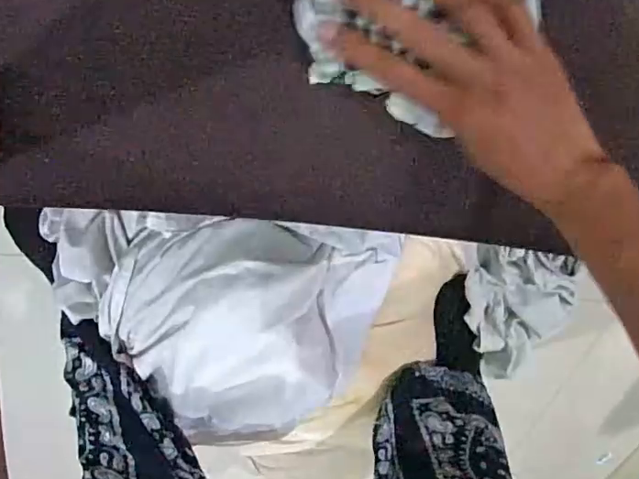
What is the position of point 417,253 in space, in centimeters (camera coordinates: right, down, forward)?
(11.9, 1.7, 68.5)

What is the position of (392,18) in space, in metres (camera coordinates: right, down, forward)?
(0.037, -0.125, 0.295)

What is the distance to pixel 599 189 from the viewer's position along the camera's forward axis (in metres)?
0.295

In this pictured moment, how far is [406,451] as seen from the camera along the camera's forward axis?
75.7cm

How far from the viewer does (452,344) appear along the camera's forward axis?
0.872 meters

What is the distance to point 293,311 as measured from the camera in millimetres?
590

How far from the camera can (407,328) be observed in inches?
29.97

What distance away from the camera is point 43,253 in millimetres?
628

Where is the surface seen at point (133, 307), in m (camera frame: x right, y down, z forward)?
(-0.207, 0.069, 0.598)

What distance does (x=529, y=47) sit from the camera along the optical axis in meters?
0.287

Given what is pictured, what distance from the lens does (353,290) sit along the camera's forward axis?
0.639 meters

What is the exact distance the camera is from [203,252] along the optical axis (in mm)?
578
